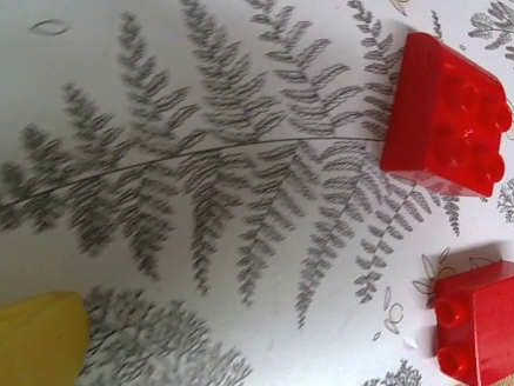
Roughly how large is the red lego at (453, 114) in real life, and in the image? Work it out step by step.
Physical size ≈ 4.3 cm
Edges: (437, 191), (465, 58)
Size in pixels = √((465 - 437)² + (191 - 58)²) = 136 px
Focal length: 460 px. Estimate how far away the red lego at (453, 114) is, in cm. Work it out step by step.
Depth = focal length × physical size / size in pixels = 460 × 4.3 / 136 = 14.5 cm
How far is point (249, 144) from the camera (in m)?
0.121
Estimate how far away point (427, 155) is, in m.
0.130
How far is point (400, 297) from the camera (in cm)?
14.6
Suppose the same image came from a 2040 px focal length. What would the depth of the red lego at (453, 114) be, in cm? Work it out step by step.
Depth = focal length × physical size / size in pixels = 2040 × 4.3 / 136 = 64.5 cm
